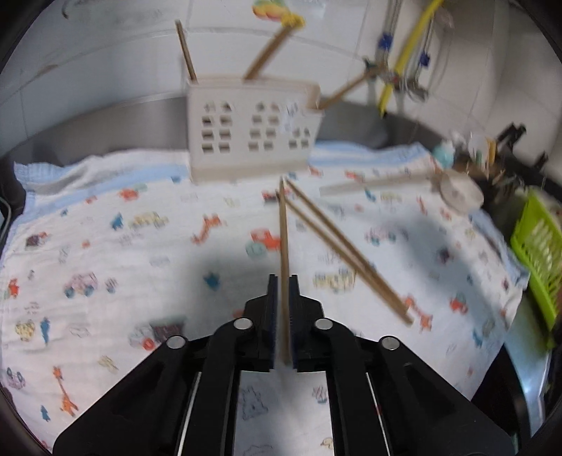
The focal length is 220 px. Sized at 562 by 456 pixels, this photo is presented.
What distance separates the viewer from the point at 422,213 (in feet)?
1.127

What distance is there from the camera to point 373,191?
358 millimetres

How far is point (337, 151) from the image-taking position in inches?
17.49

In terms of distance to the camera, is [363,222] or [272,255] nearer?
[272,255]

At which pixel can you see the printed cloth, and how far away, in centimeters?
(105, 246), 18.4 centimeters

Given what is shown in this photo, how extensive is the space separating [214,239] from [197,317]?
3.48 inches

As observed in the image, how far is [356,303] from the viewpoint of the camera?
0.198 metres

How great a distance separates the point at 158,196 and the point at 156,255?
9.9 centimetres

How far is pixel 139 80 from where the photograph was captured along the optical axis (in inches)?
8.74

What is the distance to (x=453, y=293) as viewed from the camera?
22.3 centimetres

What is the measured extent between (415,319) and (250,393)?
7.27 inches

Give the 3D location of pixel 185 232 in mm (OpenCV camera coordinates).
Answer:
(-107, 6, 223)

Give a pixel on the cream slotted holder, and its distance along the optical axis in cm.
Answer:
(253, 130), 25.8 cm

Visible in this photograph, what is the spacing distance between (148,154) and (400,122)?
0.609 m

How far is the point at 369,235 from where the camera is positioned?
0.274m

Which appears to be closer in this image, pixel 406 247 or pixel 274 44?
pixel 274 44

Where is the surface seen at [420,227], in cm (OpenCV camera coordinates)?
(23.0, 0.1, 31.1)

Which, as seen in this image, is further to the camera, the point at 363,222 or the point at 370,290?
the point at 363,222

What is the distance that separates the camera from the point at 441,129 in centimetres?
46.9
